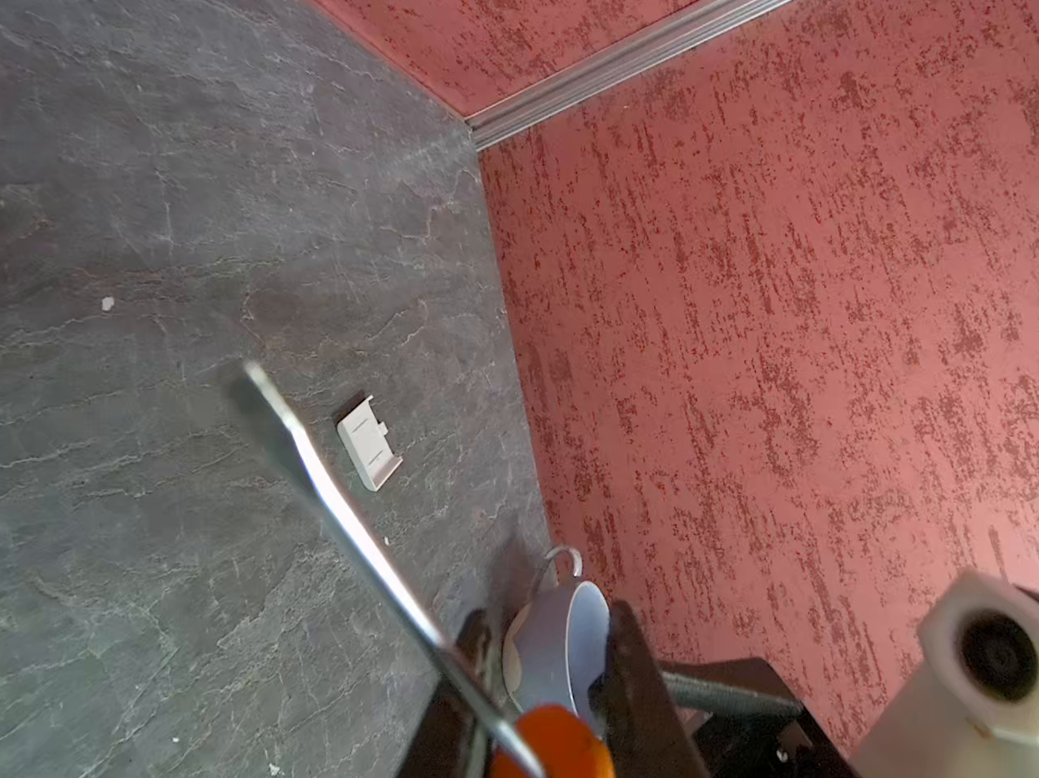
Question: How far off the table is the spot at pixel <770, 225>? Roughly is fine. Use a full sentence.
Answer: The spot at pixel <770, 225> is 321 millimeters above the table.

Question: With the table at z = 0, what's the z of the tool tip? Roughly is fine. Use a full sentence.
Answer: The fingertips are 252 millimeters off the table.

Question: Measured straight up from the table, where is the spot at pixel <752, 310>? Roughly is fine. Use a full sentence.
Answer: The spot at pixel <752, 310> is 278 millimeters above the table.

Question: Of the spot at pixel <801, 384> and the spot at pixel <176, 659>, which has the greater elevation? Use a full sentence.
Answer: The one that's higher is the spot at pixel <801, 384>.

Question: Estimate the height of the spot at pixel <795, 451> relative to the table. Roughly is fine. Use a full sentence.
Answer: Relative to the table, the height of the spot at pixel <795, 451> is 282 millimeters.

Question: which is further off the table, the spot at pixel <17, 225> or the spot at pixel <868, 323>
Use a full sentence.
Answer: The one that's higher is the spot at pixel <868, 323>.

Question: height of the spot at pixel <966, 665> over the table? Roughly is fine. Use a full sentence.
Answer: Measured up from the table, the spot at pixel <966, 665> is at 325 millimeters.

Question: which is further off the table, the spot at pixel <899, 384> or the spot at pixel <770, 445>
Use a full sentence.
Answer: Of the spot at pixel <899, 384> and the spot at pixel <770, 445>, the spot at pixel <899, 384> is higher.

